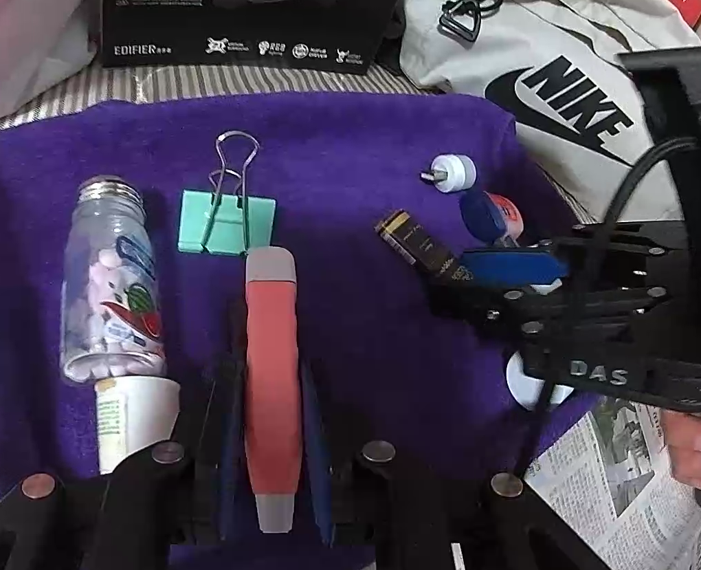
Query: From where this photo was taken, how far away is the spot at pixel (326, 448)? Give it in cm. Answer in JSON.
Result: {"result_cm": 8}
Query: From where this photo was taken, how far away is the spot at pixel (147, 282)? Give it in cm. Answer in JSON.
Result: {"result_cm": 14}
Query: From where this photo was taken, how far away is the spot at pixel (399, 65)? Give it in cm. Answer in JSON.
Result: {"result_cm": 34}
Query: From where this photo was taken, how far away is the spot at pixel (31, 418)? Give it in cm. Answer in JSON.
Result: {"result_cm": 11}
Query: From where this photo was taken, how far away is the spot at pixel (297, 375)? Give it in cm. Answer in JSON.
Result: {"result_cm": 12}
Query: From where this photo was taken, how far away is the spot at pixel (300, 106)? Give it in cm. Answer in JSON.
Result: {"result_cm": 21}
